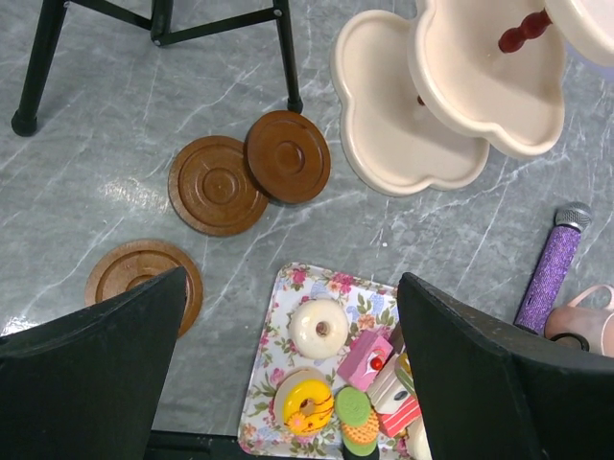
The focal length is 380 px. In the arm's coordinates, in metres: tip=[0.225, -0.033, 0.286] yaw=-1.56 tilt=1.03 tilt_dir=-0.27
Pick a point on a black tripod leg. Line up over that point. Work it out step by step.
Black tripod leg: pixel (36, 85)
Going straight down, the gripper lands at: (193, 269)
Gap right in the image ≈ -0.135 m
Gap up in the image ≈ 0.144 m
Image right, in the arm's axes = (cos(yaw), sin(yaw)) = (cos(-1.56), sin(-1.56)) = (0.011, -1.000)
Image up, in the arm's axes = (-sin(yaw), cos(yaw)) = (1.000, 0.011)
Move = gap right × image right + gap up × image up = -0.135 × (0.011, -1.000) + 0.144 × (1.000, 0.011) = (0.143, 0.137) m
New position = tip + move = (0.225, -0.033) + (0.143, 0.137) = (0.368, 0.104) m
Length of the move = √(0.143² + 0.137²) = 0.198 m
Lined up already (within 0.02 m)? 0.198 ≥ 0.02, so no
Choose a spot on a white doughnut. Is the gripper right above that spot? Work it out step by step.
White doughnut: pixel (318, 325)
Going straight down, the gripper lands at: (193, 269)
Gap right in the image ≈ 0.143 m
Gap up in the image ≈ -0.065 m
Image right, in the arm's axes = (cos(yaw), sin(yaw)) = (cos(-1.56), sin(-1.56)) = (0.011, -1.000)
Image up, in the arm's axes = (-sin(yaw), cos(yaw)) = (1.000, 0.011)
Move = gap right × image right + gap up × image up = 0.143 × (0.011, -1.000) + (-0.065) × (1.000, 0.011) = (-0.063, -0.144) m
New position = tip + move = (0.225, -0.033) + (-0.063, -0.144) = (0.162, -0.177) m
Length of the move = √((-0.063)² + (-0.144)²) = 0.157 m
Lined up (within 0.02 m)? 0.157 ≥ 0.02, so no
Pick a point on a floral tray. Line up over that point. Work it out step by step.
Floral tray: pixel (369, 302)
Going straight down, the gripper lands at: (193, 269)
Gap right in the image ≈ 0.221 m
Gap up in the image ≈ -0.040 m
Image right, in the arm's axes = (cos(yaw), sin(yaw)) = (cos(-1.56), sin(-1.56)) = (0.011, -1.000)
Image up, in the arm's axes = (-sin(yaw), cos(yaw)) = (1.000, 0.011)
Move = gap right × image right + gap up × image up = 0.221 × (0.011, -1.000) + (-0.040) × (1.000, 0.011) = (-0.038, -0.221) m
New position = tip + move = (0.225, -0.033) + (-0.038, -0.221) = (0.187, -0.254) m
Length of the move = √((-0.038)² + (-0.221)²) = 0.224 m
Lined up already (within 0.02 m)? 0.224 ≥ 0.02, so no
